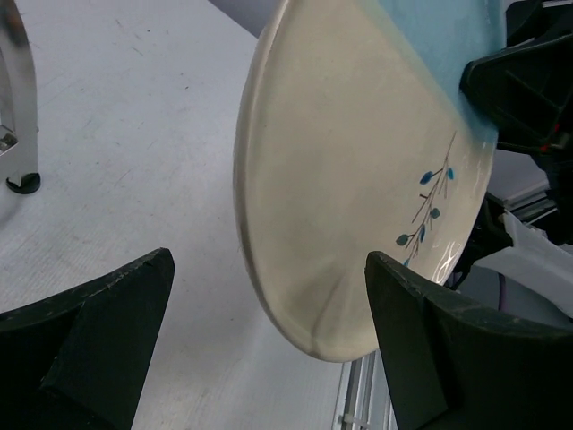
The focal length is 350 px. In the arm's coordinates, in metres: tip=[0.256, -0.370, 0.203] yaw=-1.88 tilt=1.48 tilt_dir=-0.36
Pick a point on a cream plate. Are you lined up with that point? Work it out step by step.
Cream plate: pixel (363, 150)
Where the gripper would land if it went straight down: (267, 257)
Offset right in the picture ≈ 0.020 m
Offset up in the picture ≈ 0.038 m
Picture right, in the arm's axes = (cos(yaw), sin(yaw)) = (cos(-1.88), sin(-1.88)) = (-0.304, -0.953)
Picture up, in the arm's axes = (-sin(yaw), cos(yaw)) = (0.953, -0.304)
Move = offset right × picture right + offset up × picture up = 0.020 × (-0.304, -0.953) + 0.038 × (0.953, -0.304) = (0.030, -0.031) m
Goal = tip + move = (0.256, -0.370) + (0.030, -0.031) = (0.286, -0.401) m
Length of the move = √(0.030² + (-0.031)²) = 0.043 m
Lined up (within 0.02 m)? 0.043 ≥ 0.02, so no
